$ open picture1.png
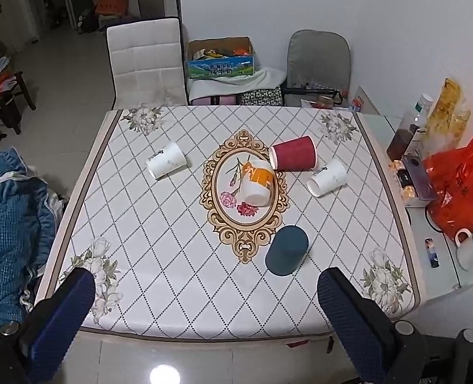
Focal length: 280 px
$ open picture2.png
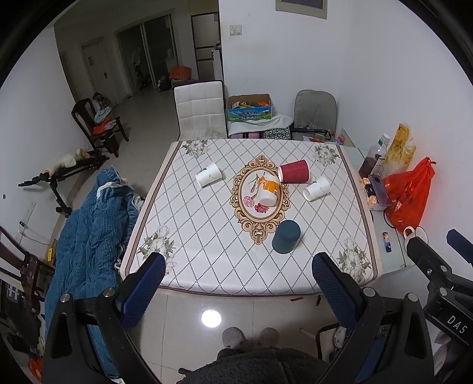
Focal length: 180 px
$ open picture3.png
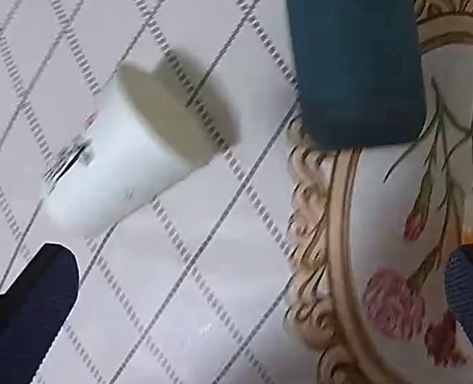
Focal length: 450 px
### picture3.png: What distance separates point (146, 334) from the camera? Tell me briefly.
Point (146, 334) has a depth from the camera of 0.295 metres.

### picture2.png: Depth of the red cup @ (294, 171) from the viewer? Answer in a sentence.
Looking through the camera, the red cup @ (294, 171) is about 0.632 metres away.

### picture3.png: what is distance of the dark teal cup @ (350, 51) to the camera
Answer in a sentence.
Looking through the camera, the dark teal cup @ (350, 51) is about 0.203 metres away.

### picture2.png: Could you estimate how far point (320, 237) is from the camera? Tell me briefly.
The image puts point (320, 237) at a depth of 0.545 metres.

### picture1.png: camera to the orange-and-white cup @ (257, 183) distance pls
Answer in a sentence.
The distance between the camera and the orange-and-white cup @ (257, 183) comes out to 0.606 metres.

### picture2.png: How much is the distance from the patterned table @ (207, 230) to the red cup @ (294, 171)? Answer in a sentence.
The estimated distance from the red cup @ (294, 171) to the patterned table @ (207, 230) is 0.371 metres.

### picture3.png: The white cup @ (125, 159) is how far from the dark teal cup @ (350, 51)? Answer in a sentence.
distance from the dark teal cup @ (350, 51) to the white cup @ (125, 159) is roughly 0.124 metres

